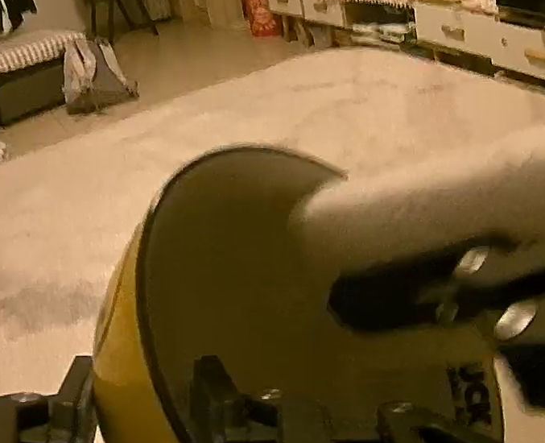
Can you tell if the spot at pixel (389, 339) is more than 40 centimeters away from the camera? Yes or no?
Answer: No.
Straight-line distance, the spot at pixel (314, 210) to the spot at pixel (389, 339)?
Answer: 4.1 centimeters.
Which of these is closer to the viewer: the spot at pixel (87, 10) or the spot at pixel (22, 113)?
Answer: The spot at pixel (22, 113).
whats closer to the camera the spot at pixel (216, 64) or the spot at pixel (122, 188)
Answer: The spot at pixel (122, 188).
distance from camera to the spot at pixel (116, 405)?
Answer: 11.8 centimeters.
